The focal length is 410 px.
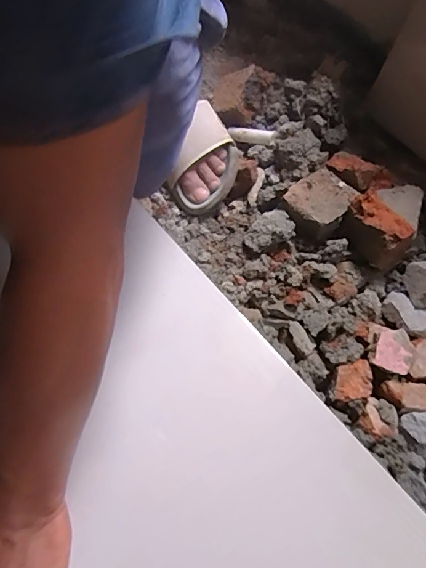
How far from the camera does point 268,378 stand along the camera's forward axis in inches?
16.70

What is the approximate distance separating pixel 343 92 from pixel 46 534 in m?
0.690

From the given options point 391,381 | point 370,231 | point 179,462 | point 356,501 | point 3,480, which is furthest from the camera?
point 370,231

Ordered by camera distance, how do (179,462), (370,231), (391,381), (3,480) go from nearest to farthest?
(3,480) < (179,462) < (391,381) < (370,231)

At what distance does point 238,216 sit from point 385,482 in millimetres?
367

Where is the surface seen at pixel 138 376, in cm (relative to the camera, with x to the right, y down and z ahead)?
(-7.8, 9.8, 43.1)

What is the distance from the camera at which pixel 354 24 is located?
0.734 m

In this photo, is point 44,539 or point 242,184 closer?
point 44,539

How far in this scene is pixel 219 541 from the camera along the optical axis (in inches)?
14.74

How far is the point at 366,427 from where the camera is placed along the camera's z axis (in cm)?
44.0

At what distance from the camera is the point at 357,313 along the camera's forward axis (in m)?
0.524

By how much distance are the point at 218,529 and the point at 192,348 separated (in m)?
0.172

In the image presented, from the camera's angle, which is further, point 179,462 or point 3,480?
point 179,462

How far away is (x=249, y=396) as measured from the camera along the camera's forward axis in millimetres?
422

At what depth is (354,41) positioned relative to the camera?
725 mm

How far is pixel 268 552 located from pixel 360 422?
16.3 cm

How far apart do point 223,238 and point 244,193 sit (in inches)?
3.18

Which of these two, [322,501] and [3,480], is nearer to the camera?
[3,480]

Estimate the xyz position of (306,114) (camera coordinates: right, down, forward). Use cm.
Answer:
(14.2, -25.5, 61.5)

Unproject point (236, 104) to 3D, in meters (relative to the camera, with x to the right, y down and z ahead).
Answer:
(0.035, -0.268, 0.609)

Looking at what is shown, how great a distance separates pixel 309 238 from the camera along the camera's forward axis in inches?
21.65

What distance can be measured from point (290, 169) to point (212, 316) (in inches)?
10.65

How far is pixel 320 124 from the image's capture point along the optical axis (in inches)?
24.71
